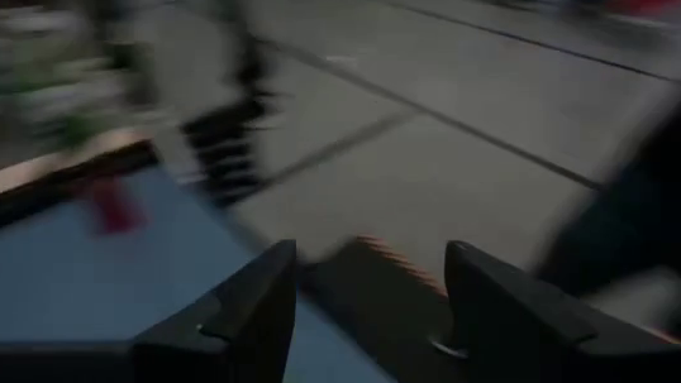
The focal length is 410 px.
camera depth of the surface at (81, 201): 0.725 m.
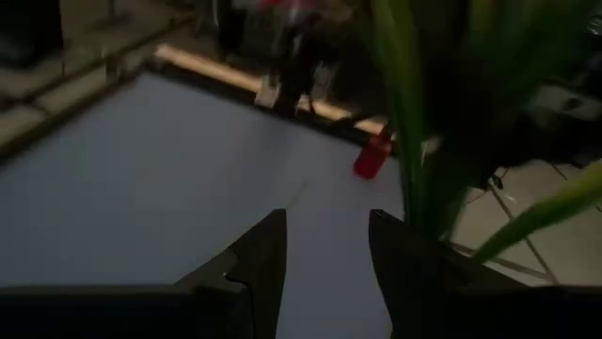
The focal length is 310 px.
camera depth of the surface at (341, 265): 0.501 m.
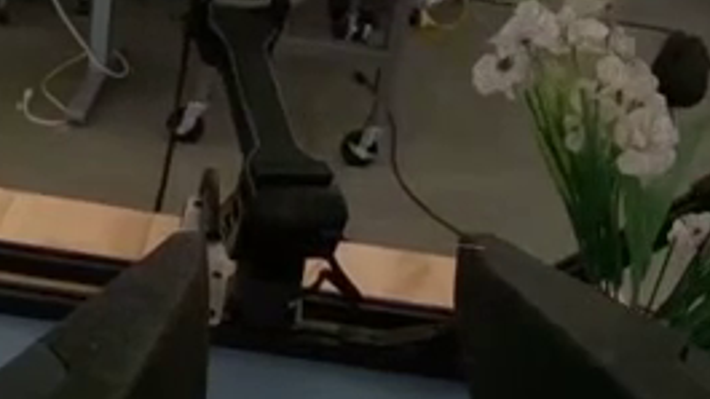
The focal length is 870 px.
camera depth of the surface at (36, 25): 3.429 m.
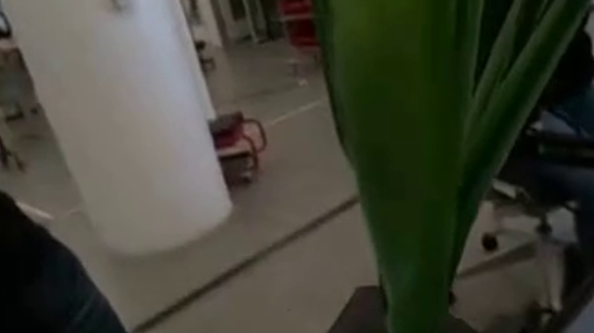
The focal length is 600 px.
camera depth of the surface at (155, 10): 2.567 m.
